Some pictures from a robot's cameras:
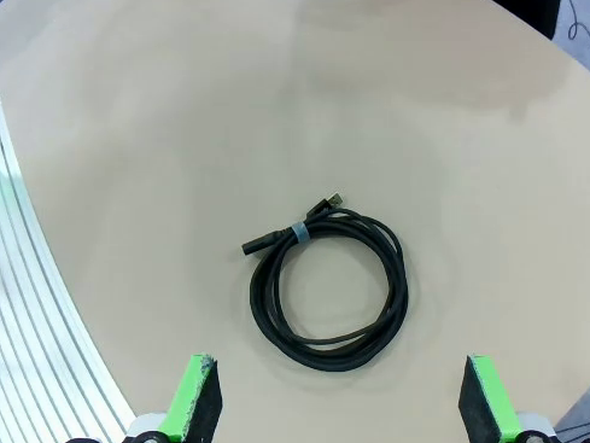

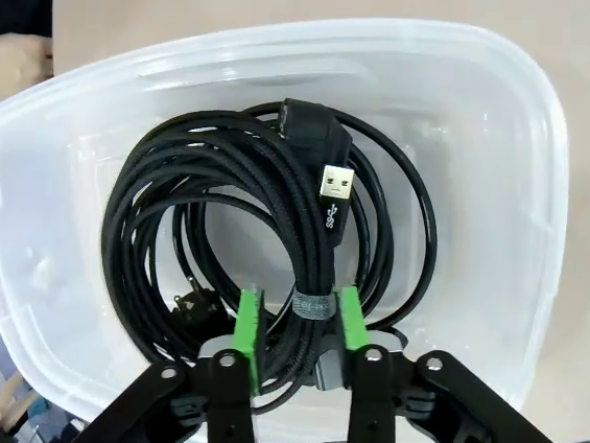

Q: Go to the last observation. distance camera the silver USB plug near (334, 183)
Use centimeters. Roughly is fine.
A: About 17 centimetres
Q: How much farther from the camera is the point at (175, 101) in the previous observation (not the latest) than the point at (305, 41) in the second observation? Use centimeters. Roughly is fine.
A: 37 centimetres
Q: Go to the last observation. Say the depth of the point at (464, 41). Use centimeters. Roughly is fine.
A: About 10 centimetres
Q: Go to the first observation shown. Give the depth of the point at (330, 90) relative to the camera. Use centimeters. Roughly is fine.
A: About 44 centimetres
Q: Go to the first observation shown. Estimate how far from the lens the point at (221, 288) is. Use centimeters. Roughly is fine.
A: About 39 centimetres
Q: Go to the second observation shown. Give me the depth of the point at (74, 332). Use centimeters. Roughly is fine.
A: About 27 centimetres
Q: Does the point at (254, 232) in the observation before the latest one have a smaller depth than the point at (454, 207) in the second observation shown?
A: Nope
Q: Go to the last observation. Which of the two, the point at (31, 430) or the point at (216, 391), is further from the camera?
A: The point at (31, 430)
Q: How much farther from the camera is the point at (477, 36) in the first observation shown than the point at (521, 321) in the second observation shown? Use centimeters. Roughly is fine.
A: 32 centimetres
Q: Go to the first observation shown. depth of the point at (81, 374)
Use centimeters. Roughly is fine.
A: About 54 centimetres
